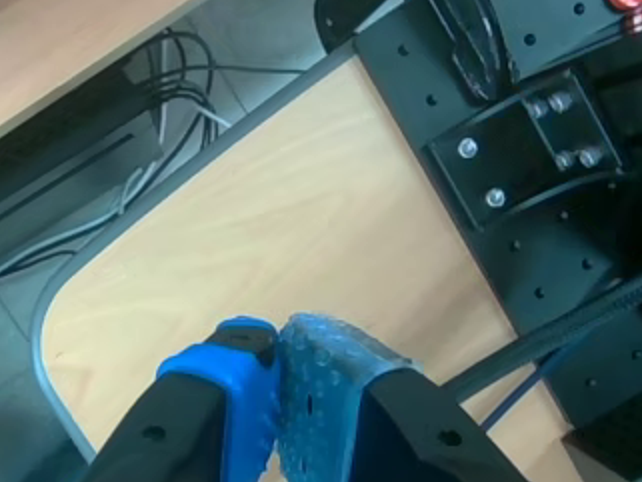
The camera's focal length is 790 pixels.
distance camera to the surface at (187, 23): 108cm
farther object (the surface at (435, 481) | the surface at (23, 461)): the surface at (23, 461)
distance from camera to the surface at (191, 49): 107cm
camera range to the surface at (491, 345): 46cm
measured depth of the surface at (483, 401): 46cm
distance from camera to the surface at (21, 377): 112cm
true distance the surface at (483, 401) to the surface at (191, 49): 76cm
